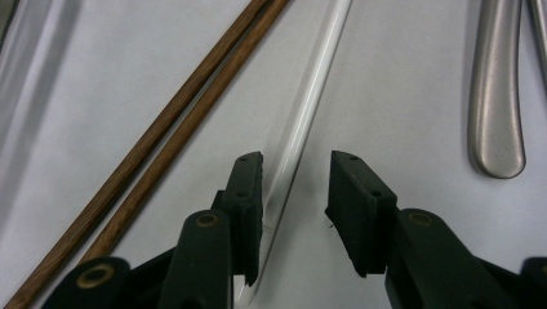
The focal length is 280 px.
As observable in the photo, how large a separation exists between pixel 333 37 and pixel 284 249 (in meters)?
0.093

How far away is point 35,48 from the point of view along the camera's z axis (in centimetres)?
11.8

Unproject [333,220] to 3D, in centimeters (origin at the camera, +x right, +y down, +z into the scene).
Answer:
(2.2, 2.4, 10.3)

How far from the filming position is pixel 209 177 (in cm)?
11.9

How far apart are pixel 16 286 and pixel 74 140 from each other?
0.065m

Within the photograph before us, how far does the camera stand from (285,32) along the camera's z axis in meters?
0.120

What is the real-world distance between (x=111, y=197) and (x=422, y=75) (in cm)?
14.2

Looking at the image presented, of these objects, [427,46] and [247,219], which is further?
[427,46]

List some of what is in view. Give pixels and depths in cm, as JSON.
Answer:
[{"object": "white stick", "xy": [310, 110], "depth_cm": 12.0}, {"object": "metal handle", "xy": [494, 97], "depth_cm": 11.5}, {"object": "table", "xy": [399, 83], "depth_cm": 12.1}]

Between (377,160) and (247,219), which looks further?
(377,160)

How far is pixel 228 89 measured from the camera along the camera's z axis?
0.392 ft

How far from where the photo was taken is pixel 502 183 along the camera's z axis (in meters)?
0.120

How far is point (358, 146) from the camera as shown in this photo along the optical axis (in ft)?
0.394

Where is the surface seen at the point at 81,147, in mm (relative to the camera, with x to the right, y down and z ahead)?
(-81, -3, 118)

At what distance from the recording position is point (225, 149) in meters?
0.119

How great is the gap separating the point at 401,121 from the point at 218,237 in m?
0.095

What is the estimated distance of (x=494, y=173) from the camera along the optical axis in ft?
0.374
